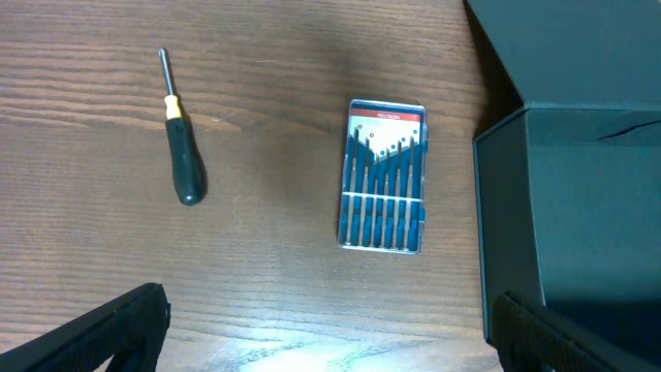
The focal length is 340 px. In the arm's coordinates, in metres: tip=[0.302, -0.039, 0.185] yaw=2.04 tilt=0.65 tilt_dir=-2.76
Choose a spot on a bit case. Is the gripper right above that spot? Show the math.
Bit case: at (382, 200)
Where the gripper would land: (317, 268)
Offset right in the image ≈ 0.056 m
Offset up in the image ≈ 0.057 m
Image right, in the arm's axes = (cos(yaw), sin(yaw)) = (cos(2.04), sin(2.04)) = (-0.452, 0.892)
Image up, in the arm's axes = (-sin(yaw), cos(yaw)) = (-0.892, -0.452)
Move = offset right × image right + offset up × image up = 0.056 × (-0.452, 0.892) + 0.057 × (-0.892, -0.452) = (-0.076, 0.024) m
Target = tip + move = (0.302, -0.039) + (-0.076, 0.024) = (0.226, -0.015) m
Distance to move = √((-0.076)² + 0.024²) = 0.080 m
Lined up (within 0.02 m)? 0.080 ≥ 0.02, so no
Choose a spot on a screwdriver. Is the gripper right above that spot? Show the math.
Screwdriver: at (187, 160)
Where the gripper would land: (317, 268)
Offset right in the image ≈ -0.110 m
Offset up in the image ≈ 0.087 m
Image right, in the arm's axes = (cos(yaw), sin(yaw)) = (cos(2.04), sin(2.04)) = (-0.452, 0.892)
Image up, in the arm's axes = (-sin(yaw), cos(yaw)) = (-0.892, -0.452)
Move = offset right × image right + offset up × image up = -0.110 × (-0.452, 0.892) + 0.087 × (-0.892, -0.452) = (-0.028, -0.137) m
Target = tip + move = (0.302, -0.039) + (-0.028, -0.137) = (0.274, -0.176) m
Distance to move = √((-0.028)² + (-0.137)²) = 0.140 m
Lined up (within 0.02 m)? 0.140 ≥ 0.02, so no
